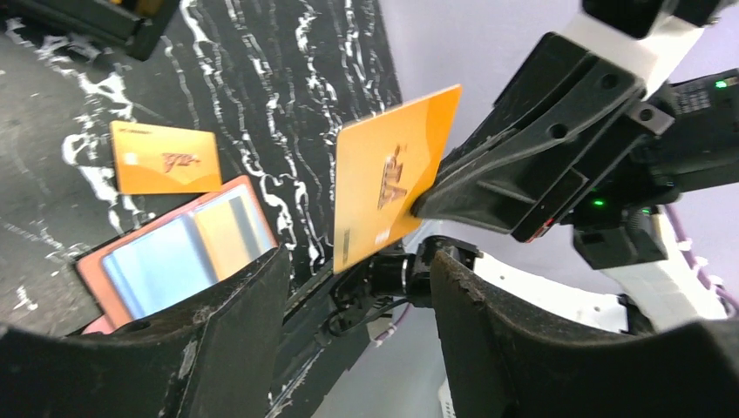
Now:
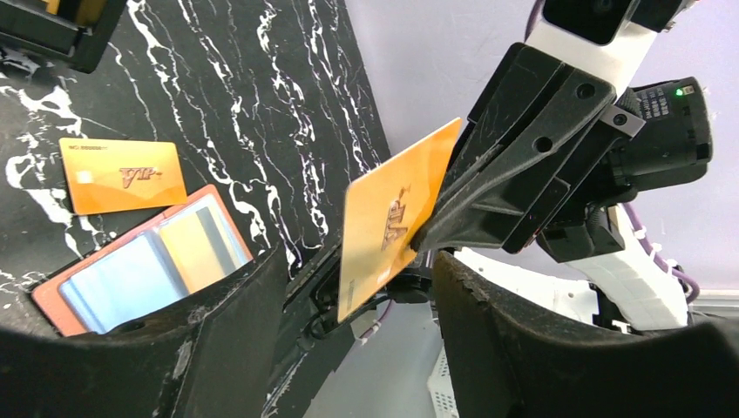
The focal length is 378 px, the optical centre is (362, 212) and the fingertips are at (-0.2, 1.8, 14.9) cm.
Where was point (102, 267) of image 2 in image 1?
[140, 245]
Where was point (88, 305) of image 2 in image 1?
[126, 279]
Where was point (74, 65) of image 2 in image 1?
[131, 53]
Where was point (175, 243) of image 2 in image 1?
[208, 229]
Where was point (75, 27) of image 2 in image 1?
[136, 17]
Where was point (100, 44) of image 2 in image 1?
[155, 35]
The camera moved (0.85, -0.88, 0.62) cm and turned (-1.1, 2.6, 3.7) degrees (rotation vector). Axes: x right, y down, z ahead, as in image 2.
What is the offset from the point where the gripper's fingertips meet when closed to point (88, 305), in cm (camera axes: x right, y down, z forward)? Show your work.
In image 1: (126, 279)
Lens distortion: small
Corrected for the turn = (126, 279) rotated by (1.1, -2.6, -3.7) degrees = (107, 289)
Parallax in x = 107 − 88 = 19 px
Pixels from centre = 107 − 362 = -255 px
Depth = (focal length × move right − pixels from centre × move ahead) ÷ parallax = (378 × 0.85 − (-255) × 0.62) ÷ 19 = (321.3 − (-158.1)) ÷ 19 = 479.4 ÷ 19 = 25.2 cm
Right of the camera ≈ -18.6 cm
Down from the camera ≈ 6.3 cm
Offset = (right, down, depth) − fingertips = (-18.6, 6.3, 25.2) − (-0.2, 1.8, 14.9) = (-18.4, 4.5, 10.3) cm
Between the fingers? no
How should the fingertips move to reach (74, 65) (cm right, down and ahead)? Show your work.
In image 1: (131, 53)
Lens distortion: small
Corrected for the turn = (131, 53) rotated by (1.1, -2.6, -3.7) degrees = (94, 56)
Parallax in x = 94 − 74 = 20 px
Pixels from centre = 94 − 362 = -268 px
Depth = (focal length × move right − pixels from centre × move ahead) ÷ parallax = (378 × 0.85 − (-268) × 0.62) ÷ 20 = (321.3 − (-166.16)) ÷ 20 = 487.46 ÷ 20 = 24.4 cm
Right of the camera ≈ -18.9 cm
Down from the camera ≈ -9.7 cm
Offset = (right, down, depth) − fingertips = (-18.9, -9.7, 24.4) − (-0.2, 1.8, 14.9) = (-18.7, -11.5, 9.5) cm
Between the fingers? no
